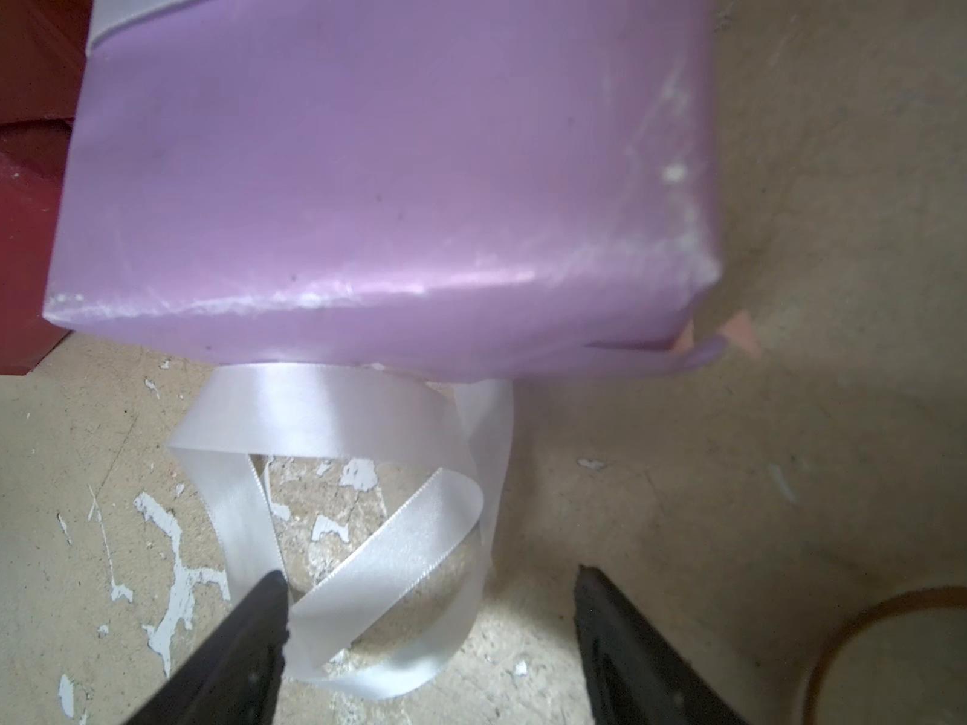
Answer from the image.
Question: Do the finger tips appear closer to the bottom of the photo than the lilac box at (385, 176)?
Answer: Yes

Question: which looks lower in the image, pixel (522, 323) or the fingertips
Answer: The fingertips

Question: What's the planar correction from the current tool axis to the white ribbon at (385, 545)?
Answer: Left: 0.015 m, then down: 0.023 m

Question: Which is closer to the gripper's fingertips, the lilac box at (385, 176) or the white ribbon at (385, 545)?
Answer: The white ribbon

